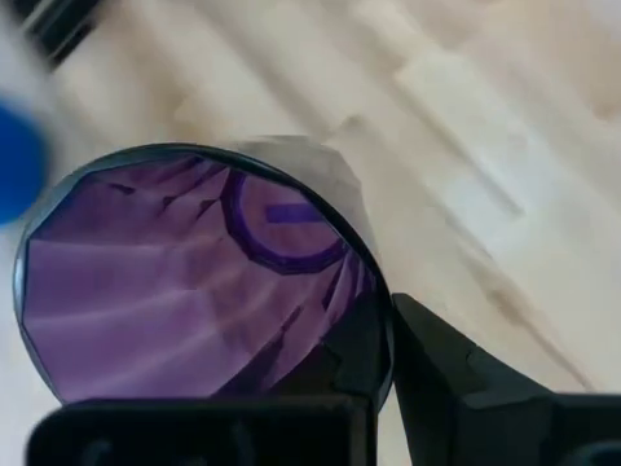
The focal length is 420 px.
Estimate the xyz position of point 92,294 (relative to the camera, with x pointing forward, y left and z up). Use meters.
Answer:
(0.124, 0.061, -0.017)

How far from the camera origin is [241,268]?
0.502ft

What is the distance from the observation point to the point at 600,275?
0.301 m

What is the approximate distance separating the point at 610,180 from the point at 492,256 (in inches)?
4.13

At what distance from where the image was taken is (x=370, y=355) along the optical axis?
7.0 cm

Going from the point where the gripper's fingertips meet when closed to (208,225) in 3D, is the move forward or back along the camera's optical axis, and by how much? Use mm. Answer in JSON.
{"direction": "forward", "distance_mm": 41}

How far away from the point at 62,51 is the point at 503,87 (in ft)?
1.460

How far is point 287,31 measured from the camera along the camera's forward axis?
1.283 ft

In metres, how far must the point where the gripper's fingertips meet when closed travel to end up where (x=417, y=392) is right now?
0.033

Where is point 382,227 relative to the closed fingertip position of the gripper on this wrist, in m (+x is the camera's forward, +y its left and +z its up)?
(0.248, -0.043, 0.025)

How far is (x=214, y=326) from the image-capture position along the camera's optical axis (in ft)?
0.474

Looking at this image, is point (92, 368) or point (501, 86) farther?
point (501, 86)

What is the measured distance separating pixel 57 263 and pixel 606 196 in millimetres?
349

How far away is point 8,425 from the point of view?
363 mm

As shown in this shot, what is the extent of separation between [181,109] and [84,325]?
340mm

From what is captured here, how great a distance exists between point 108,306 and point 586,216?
327 mm

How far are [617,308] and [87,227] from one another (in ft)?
1.140

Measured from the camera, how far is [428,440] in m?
0.069

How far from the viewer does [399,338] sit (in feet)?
0.287

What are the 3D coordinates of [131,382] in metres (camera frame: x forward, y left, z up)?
(0.128, 0.053, -0.044)

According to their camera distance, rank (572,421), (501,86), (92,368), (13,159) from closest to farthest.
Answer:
(572,421)
(92,368)
(13,159)
(501,86)

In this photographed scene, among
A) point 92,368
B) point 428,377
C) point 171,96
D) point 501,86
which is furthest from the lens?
point 171,96

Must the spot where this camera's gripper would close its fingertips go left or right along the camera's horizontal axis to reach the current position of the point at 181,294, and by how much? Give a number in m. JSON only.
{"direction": "left", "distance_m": 0.062}

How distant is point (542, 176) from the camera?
0.317 metres

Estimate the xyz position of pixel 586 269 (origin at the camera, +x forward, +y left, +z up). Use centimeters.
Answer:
(30.4, -21.3, -2.8)

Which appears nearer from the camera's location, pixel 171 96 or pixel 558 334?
pixel 558 334

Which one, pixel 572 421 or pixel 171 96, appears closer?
pixel 572 421
